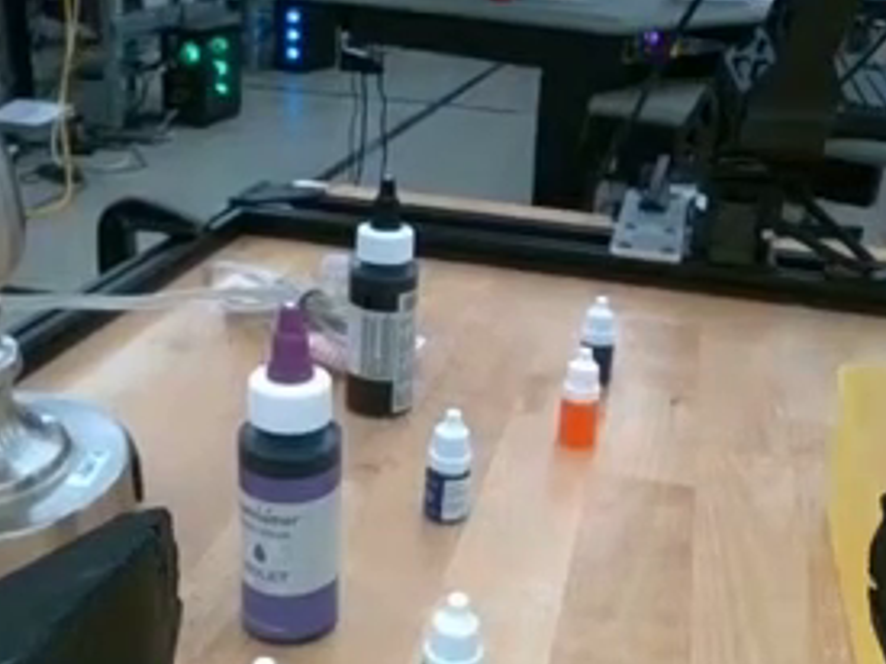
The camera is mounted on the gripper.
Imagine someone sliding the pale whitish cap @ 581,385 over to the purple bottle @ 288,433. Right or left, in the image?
Left.
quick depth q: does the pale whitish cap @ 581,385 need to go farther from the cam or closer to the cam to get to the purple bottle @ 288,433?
Closer.
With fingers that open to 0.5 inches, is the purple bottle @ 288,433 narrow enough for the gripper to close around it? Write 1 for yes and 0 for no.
0
